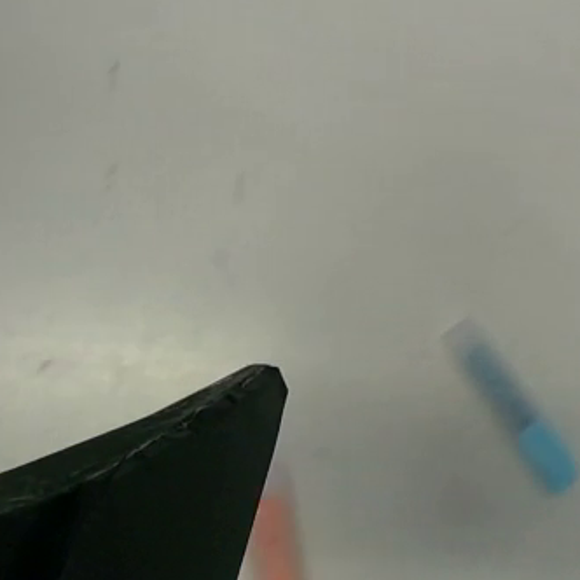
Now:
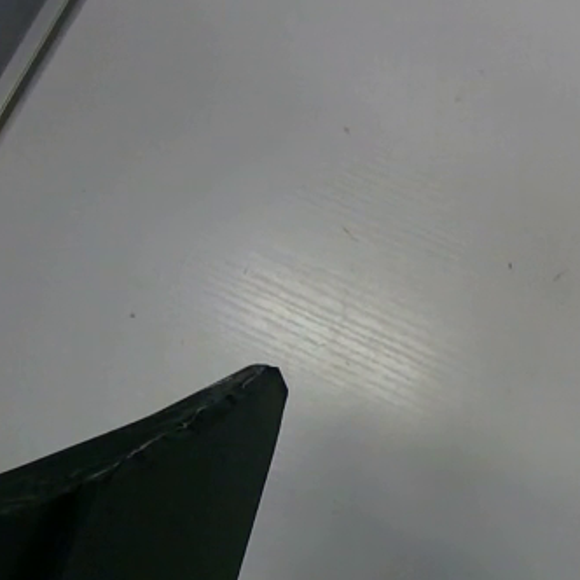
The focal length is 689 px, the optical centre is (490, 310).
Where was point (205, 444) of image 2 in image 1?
on the gripper
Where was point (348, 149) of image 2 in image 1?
out of view
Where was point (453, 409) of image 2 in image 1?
out of view
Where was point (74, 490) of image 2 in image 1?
on the gripper
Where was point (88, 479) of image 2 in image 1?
on the gripper
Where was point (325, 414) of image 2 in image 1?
out of view
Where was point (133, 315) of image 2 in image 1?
out of view
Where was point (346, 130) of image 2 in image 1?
out of view
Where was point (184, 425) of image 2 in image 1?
on the gripper
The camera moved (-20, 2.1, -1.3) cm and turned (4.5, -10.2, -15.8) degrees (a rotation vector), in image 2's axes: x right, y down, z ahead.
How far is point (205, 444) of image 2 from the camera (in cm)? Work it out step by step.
Match in image 1: it moves with the camera, so can't triangulate
Estimated depth ≈ 11.2 cm
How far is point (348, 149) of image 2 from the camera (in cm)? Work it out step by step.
Match in image 1: out of view, so can't triangulate
Estimated depth ≈ 37.2 cm
